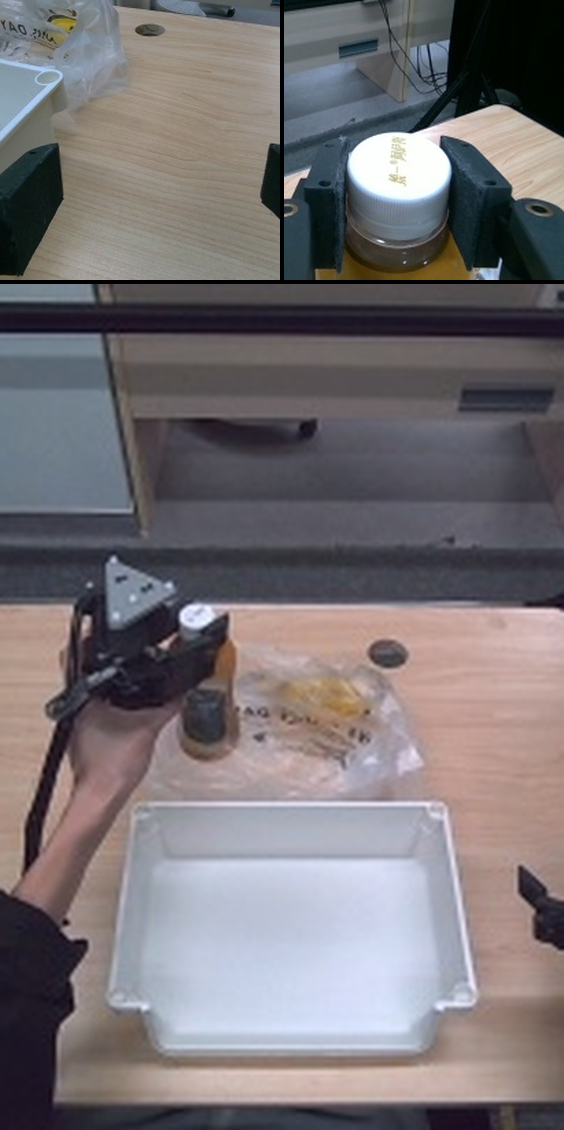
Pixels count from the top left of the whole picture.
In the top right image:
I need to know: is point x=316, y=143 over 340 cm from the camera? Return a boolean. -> False
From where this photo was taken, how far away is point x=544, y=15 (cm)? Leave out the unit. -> 138
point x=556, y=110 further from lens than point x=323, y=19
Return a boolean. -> True
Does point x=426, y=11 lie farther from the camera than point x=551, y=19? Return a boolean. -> True
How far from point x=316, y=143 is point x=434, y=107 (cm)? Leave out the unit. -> 61
